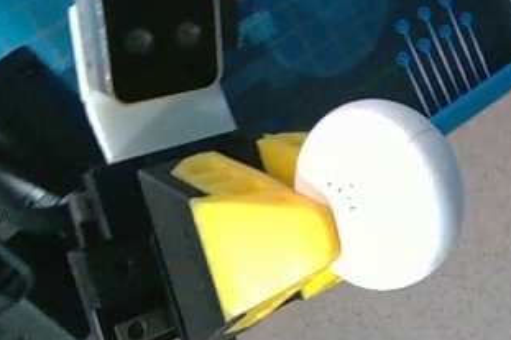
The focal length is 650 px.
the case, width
34 mm.
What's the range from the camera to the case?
154 mm.
